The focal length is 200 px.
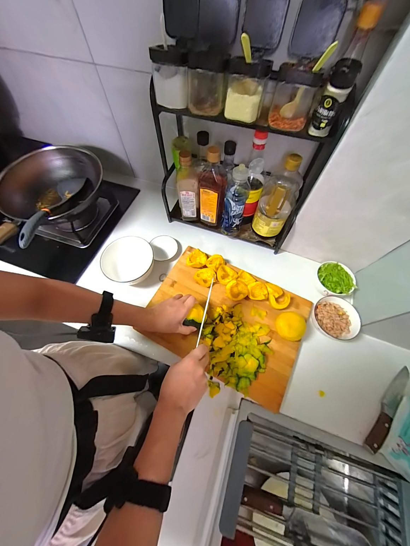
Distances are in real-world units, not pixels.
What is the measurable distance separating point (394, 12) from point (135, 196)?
2.497 ft

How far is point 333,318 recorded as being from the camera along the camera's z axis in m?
0.523

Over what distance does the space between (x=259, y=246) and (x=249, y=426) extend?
504 mm

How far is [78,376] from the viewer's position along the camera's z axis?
1.079ft

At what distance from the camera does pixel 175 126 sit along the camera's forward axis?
595mm

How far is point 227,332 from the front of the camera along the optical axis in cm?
51.8

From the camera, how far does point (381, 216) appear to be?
427mm

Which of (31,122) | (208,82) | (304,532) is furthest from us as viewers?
(31,122)

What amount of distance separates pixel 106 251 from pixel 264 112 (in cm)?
54.7

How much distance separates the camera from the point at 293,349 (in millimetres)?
520

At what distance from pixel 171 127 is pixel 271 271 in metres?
0.543

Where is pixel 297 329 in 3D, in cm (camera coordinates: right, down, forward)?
(22.5, 13.8, 49.0)

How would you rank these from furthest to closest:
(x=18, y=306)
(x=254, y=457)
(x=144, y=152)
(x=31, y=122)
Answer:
(x=144, y=152), (x=31, y=122), (x=254, y=457), (x=18, y=306)

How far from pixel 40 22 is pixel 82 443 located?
0.908 m

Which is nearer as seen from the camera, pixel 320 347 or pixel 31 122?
pixel 320 347

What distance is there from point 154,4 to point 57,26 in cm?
30.4

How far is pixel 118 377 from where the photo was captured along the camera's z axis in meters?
0.364

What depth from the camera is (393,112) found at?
29.5 cm

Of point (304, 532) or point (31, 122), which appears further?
point (31, 122)

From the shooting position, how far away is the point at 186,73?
1.282 ft

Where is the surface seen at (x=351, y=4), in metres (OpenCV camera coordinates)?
(0.229, -0.419, 0.313)

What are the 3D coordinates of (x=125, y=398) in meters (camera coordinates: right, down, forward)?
(-0.147, 0.232, 0.372)

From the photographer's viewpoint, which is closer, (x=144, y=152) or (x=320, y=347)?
(x=320, y=347)
